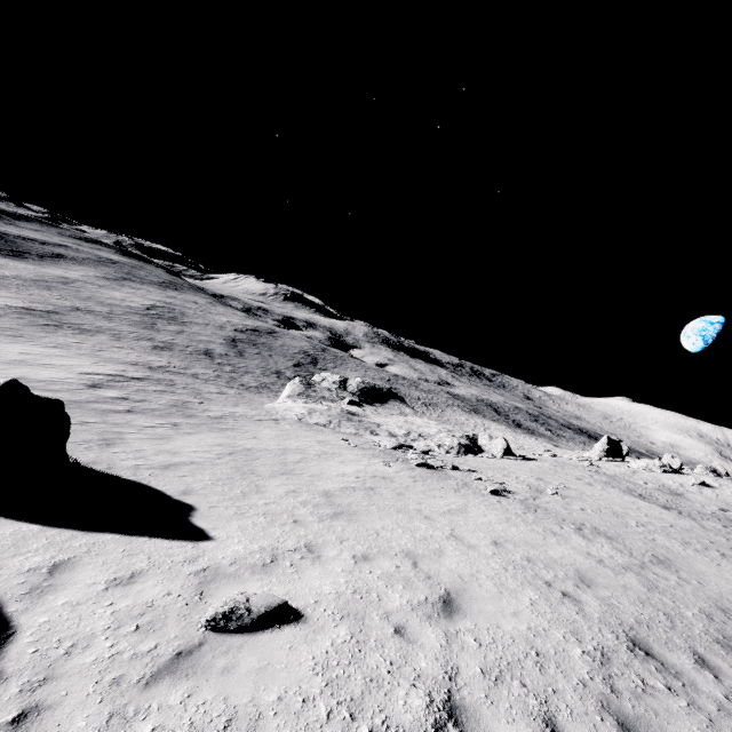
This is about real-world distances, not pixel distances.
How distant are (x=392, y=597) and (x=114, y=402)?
2088 cm

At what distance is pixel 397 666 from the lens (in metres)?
4.59

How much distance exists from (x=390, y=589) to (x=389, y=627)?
1.10m

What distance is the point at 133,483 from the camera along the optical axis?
966 centimetres

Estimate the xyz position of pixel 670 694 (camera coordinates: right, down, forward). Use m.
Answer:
(4.23, 4.56, 5.07)

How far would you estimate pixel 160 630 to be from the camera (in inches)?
180

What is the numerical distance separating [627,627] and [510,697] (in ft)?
12.0

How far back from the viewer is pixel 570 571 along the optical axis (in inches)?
338

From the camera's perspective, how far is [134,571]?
5793mm

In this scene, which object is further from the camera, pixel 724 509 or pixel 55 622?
pixel 724 509

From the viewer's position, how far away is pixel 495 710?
13.7ft

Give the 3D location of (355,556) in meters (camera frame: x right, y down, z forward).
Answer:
(-0.22, 3.93, 7.56)

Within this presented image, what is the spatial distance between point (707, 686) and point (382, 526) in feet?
20.5

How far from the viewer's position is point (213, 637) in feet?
15.1

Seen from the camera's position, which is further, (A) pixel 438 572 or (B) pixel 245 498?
(B) pixel 245 498

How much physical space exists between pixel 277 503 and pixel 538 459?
104 feet

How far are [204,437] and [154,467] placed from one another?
5677mm

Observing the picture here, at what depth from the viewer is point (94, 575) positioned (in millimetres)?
5508

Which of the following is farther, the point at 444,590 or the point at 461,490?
the point at 461,490

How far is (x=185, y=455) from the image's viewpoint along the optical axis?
13.2 m

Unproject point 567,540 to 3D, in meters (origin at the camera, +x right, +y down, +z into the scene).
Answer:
(6.06, 5.24, 10.99)

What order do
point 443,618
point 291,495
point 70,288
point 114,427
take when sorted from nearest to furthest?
point 443,618, point 291,495, point 114,427, point 70,288

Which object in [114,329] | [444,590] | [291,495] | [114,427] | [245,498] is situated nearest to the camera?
[444,590]
